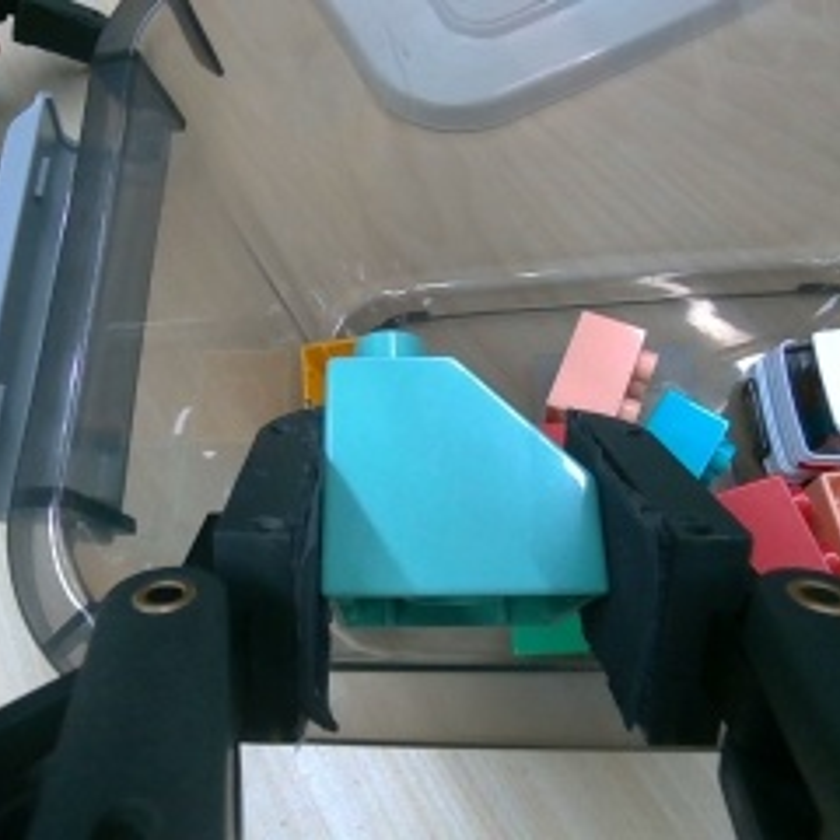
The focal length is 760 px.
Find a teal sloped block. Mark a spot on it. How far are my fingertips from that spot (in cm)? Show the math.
Where the fingertips would meet: at (443, 478), depth ≈ 11.2 cm
Teal sloped block: at (460, 498), depth ≈ 9.0 cm
Ahead = object depth − fingertip depth = 9.0 − 11.2 = -2.2 cm
Right of the fingertips ≈ 0.0 cm
Down from the fingertips ≈ 0.1 cm
Straight-line distance = √(ahead² + right² + down²) = √((-2.2)² + 0.0² + 0.1²) = 2.2 cm
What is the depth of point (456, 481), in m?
0.091
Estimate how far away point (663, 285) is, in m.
0.258
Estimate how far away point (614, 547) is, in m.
0.084
